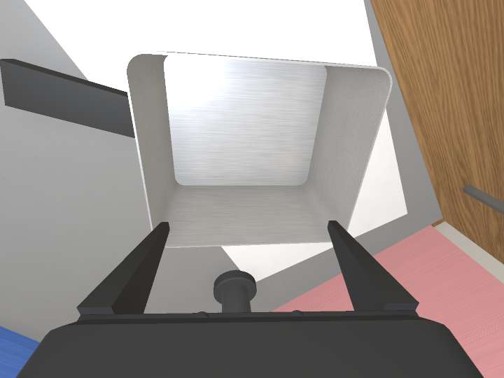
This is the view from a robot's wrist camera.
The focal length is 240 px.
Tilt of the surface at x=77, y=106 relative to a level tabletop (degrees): 0
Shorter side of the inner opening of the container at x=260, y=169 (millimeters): 186
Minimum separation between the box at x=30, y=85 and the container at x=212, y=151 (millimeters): 7
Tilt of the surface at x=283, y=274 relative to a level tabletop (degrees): 1
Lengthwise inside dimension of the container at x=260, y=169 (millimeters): 217
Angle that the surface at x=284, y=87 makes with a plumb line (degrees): 90
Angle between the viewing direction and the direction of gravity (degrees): 30
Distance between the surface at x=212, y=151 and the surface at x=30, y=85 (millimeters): 225
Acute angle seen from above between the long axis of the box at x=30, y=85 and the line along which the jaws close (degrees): 18
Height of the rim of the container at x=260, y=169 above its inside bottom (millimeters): 143
